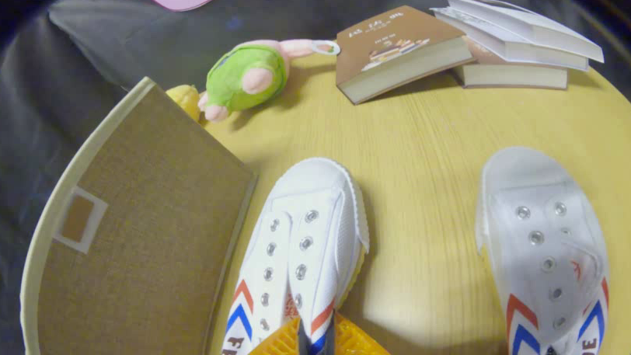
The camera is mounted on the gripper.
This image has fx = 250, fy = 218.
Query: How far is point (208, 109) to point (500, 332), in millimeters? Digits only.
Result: 441
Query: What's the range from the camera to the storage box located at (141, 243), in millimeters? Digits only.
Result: 152
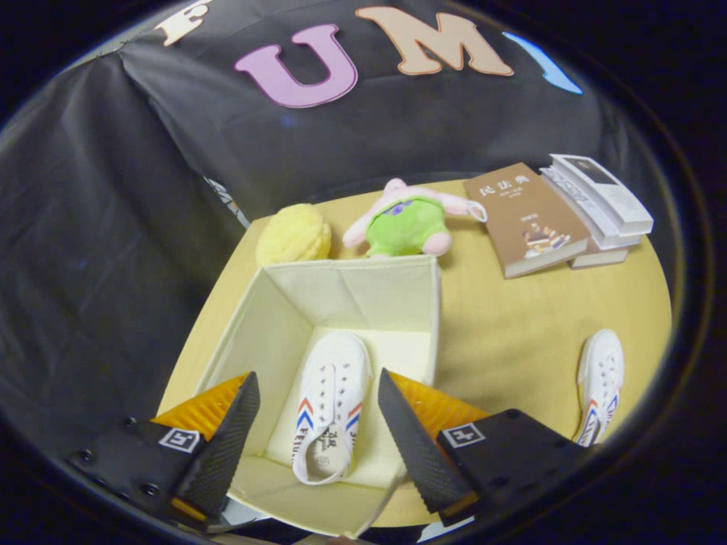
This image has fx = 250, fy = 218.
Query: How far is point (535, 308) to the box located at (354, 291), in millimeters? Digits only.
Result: 271
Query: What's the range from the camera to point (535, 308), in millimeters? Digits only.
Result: 300
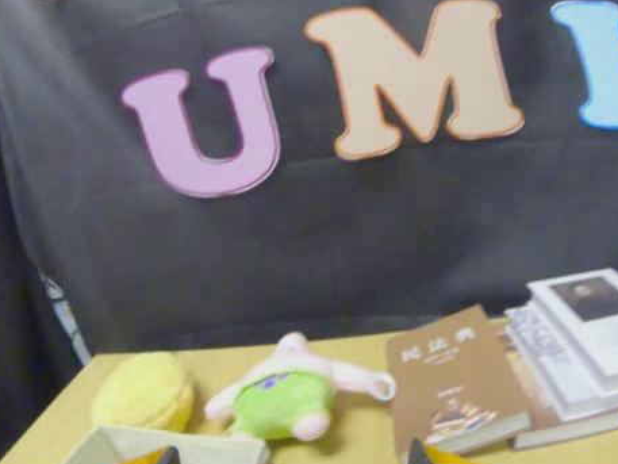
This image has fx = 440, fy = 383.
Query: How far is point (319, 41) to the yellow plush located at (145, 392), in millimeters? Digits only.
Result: 745
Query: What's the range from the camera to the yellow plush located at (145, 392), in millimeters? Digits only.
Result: 557
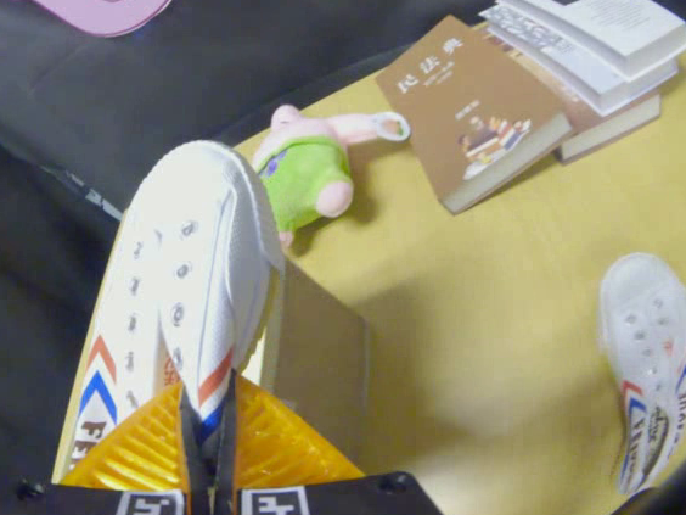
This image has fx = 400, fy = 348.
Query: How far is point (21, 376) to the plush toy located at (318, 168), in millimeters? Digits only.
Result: 709
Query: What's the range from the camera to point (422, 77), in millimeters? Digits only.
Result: 481
